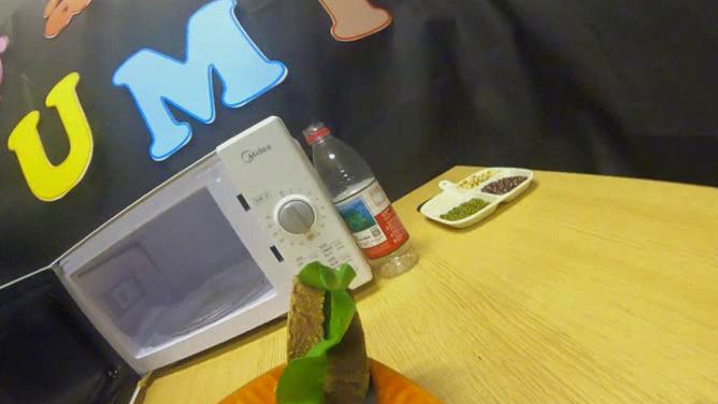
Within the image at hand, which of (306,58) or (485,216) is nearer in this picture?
(485,216)

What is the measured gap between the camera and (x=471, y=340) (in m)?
0.240

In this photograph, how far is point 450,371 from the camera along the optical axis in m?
0.217

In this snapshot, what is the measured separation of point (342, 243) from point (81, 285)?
1.199 ft

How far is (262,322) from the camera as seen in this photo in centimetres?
41.2

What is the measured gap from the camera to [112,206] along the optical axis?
25.36 inches

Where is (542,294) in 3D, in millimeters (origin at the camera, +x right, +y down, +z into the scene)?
(147, 81, 244)

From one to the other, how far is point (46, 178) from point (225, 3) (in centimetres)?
63.2

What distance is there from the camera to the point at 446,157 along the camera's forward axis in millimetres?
739

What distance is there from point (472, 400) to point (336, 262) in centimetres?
23.5

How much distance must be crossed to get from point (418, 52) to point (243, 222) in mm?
569

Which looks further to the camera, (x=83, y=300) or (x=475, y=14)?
(x=475, y=14)

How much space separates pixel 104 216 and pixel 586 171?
108.5cm

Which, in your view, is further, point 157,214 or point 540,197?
point 540,197

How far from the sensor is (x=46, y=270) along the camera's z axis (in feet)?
1.046

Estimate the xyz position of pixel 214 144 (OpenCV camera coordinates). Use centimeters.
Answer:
(-28.5, -13.7, 65.5)

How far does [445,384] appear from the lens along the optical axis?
207 mm

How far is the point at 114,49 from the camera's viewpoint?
603 millimetres

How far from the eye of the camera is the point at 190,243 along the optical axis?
16.02 inches

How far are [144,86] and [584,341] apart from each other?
84.3 centimetres

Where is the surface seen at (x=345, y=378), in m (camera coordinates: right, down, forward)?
(-0.003, 0.069, 0.106)

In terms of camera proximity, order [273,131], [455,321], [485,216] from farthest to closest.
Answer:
1. [485,216]
2. [273,131]
3. [455,321]

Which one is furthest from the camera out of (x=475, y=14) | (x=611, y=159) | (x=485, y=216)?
(x=475, y=14)
